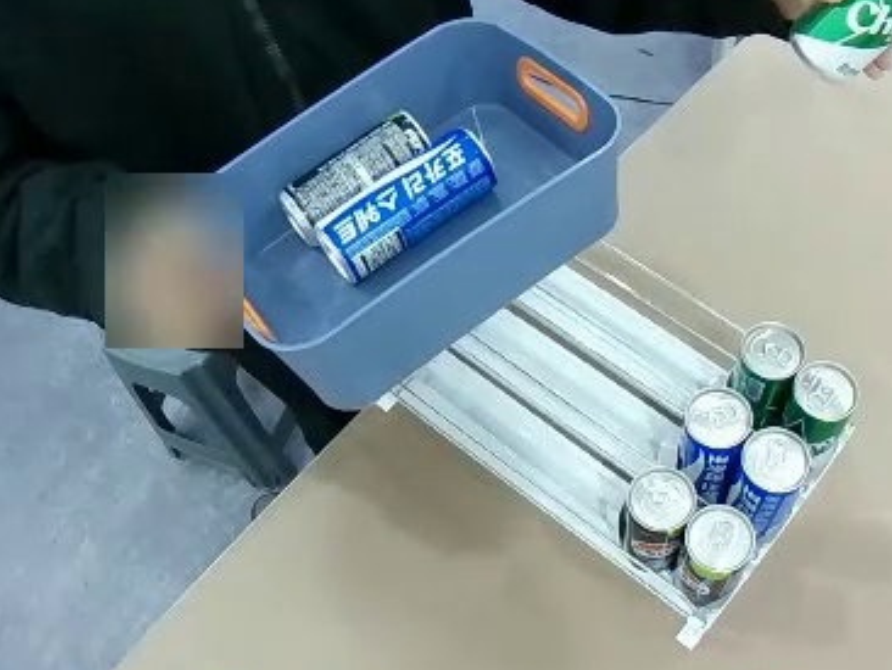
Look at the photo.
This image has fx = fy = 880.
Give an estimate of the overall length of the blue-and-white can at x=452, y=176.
about 5.3 inches
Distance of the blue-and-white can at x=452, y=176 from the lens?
about 23.8 inches
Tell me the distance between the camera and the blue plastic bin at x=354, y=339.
about 20.8 inches
